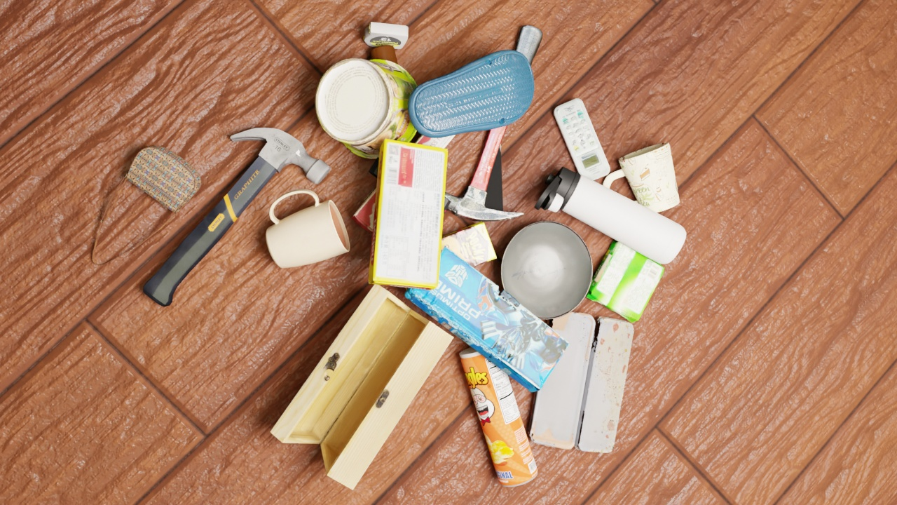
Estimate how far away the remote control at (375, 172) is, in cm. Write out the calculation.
Edge pixels: (368, 170), (447, 209)
Actual size across the line of sight ≈ 12.7 cm
Apparent size = √((447 - 368)² + (209 - 170)²) = 88 px
Focal length ≈ 640 px
Depth = focal length × actual size / apparent size = 640 × 12.7 / 88 = 92.4 cm
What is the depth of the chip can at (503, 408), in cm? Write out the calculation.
Edge pixels: (471, 348), (513, 486)
Actual size across the line of sight ≈ 22.3 cm
Apparent size = √((513 - 471)² + (486 - 348)²) = 144 px
Depth = focal length × actual size / apparent size = 640 × 22.3 / 144 = 99.1 cm
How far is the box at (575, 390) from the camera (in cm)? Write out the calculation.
Edge pixels: (590, 314), (566, 449)
Actual size across the line of sight ≈ 21.9 cm
Apparent size = √((590 - 566)² + (449 - 314)²) = 137 px
Depth = focal length × actual size / apparent size = 640 × 21.9 / 137 = 102.3 cm
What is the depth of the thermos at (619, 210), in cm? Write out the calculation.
Edge pixels: (546, 187), (682, 247)
Actual size across the line of sight ≈ 23.2 cm
Apparent size = √((682 - 546)² + (247 - 187)²) = 149 px
Depth = focal length × actual size / apparent size = 640 × 23.2 / 149 = 99.7 cm
